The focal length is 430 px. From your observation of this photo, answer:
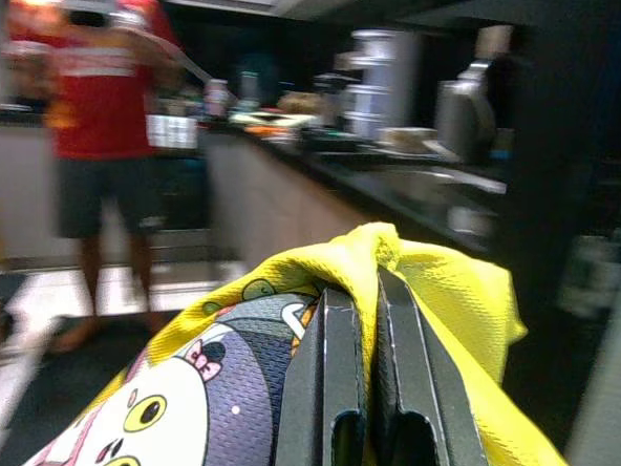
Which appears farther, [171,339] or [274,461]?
[171,339]

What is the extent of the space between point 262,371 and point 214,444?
0.052 feet

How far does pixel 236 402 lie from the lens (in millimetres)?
82

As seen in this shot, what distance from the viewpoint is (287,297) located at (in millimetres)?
104

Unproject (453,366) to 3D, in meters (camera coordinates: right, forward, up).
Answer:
(0.025, 0.076, -0.024)

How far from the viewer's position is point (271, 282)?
111 millimetres

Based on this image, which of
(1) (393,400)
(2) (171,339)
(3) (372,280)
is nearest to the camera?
(1) (393,400)

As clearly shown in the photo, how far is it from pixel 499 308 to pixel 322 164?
85.5 cm

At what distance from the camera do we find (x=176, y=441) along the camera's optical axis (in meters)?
0.081

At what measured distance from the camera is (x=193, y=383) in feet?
0.289

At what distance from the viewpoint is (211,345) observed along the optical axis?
3.73 inches

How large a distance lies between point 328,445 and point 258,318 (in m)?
0.039

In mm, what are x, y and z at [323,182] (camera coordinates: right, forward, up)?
(28, 940, 112)

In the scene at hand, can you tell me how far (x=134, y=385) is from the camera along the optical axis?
101 mm

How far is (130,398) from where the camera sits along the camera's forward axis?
0.318 ft

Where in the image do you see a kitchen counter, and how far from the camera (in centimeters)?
[337, 177], 90.7 centimeters

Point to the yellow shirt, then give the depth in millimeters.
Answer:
[449,302], 120 millimeters

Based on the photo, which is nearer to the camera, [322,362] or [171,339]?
[322,362]
